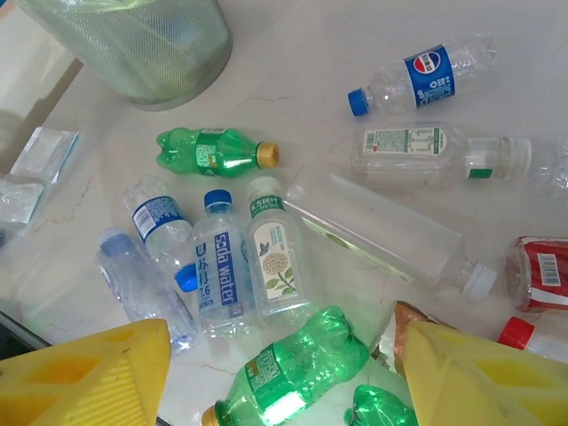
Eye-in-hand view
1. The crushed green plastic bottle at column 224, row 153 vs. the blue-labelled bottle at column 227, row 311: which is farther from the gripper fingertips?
The crushed green plastic bottle.
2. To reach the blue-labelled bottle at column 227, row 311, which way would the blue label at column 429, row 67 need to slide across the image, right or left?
Left.
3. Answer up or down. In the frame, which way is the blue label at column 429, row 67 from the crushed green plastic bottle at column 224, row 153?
Up.
